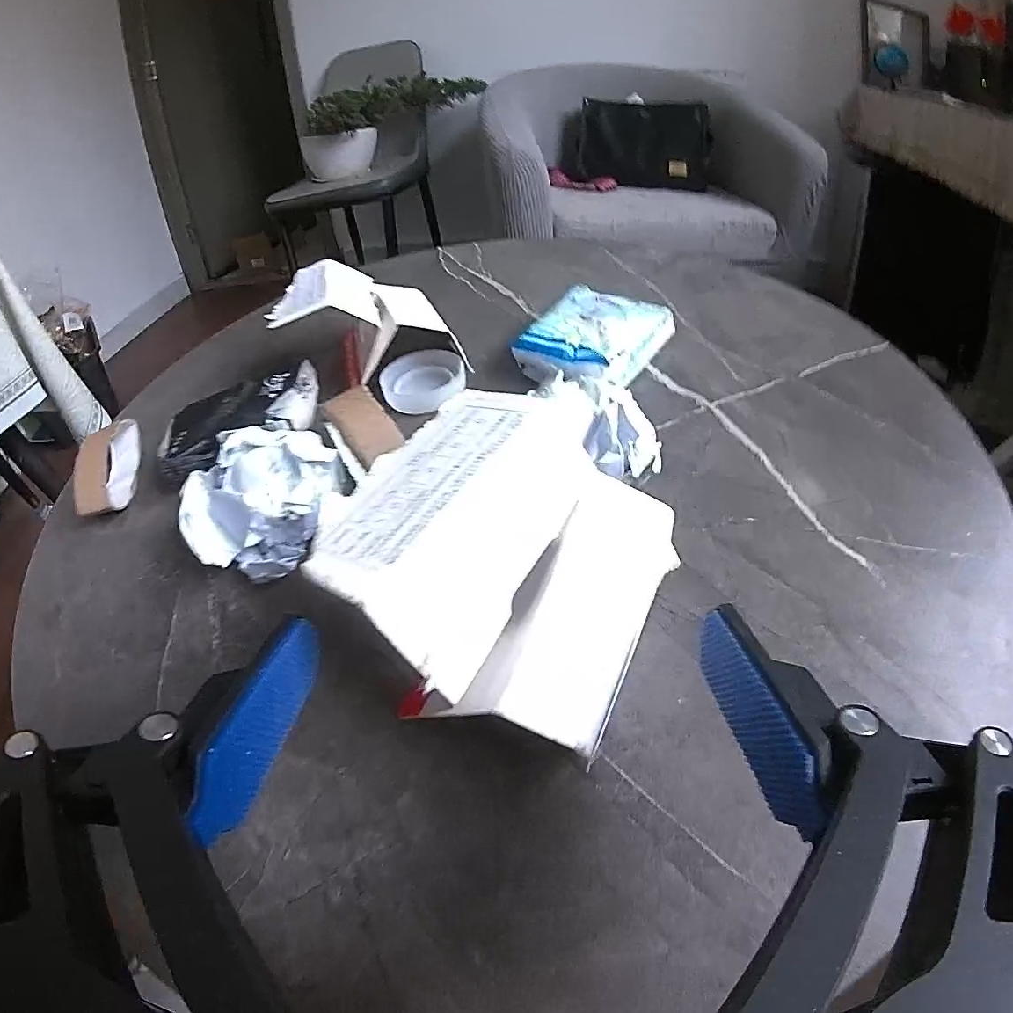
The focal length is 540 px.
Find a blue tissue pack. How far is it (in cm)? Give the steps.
Position in the image: (603, 337)
Edges: (523, 331), (667, 339)
Size in the image = √((667 − 523)² + (339 − 331)²) = 144 px
Actual size ≈ 7.1 cm
Distance = focal length × actual size ÷ size in the image = 540 × 7.1 ÷ 144 = 26.6 cm
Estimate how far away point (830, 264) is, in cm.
132.7
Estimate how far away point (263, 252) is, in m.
2.000
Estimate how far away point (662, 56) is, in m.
1.146
